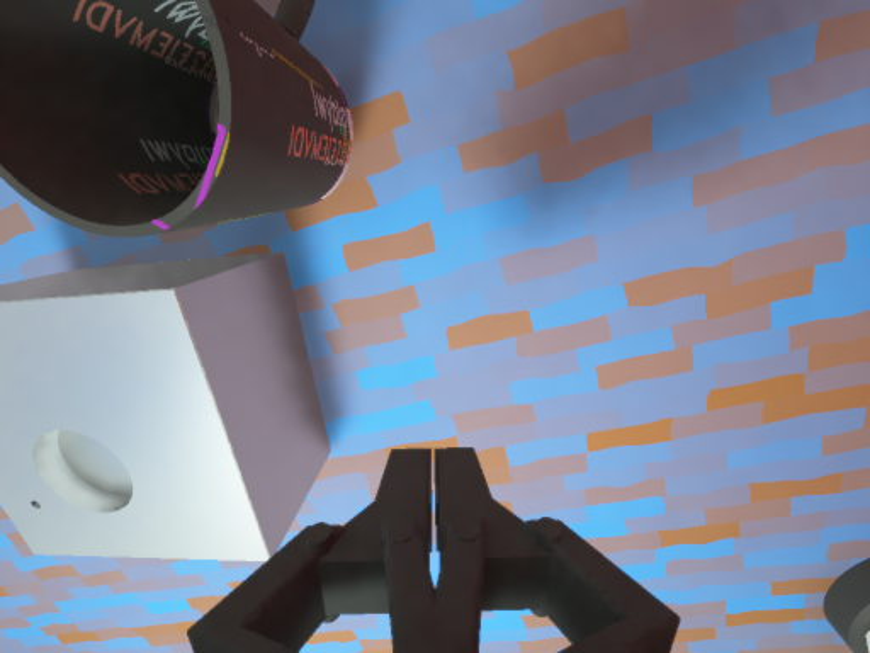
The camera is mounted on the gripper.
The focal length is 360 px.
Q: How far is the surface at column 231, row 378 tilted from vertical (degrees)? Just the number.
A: 0
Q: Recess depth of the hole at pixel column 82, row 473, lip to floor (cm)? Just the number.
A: 1.0
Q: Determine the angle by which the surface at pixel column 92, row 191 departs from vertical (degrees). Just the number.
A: 1
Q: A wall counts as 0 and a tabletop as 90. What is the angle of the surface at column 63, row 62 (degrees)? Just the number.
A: 1
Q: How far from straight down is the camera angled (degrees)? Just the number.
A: 22
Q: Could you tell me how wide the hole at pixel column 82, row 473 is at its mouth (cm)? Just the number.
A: 4.4
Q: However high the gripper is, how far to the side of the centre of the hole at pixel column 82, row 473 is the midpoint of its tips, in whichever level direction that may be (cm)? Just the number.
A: 15.7
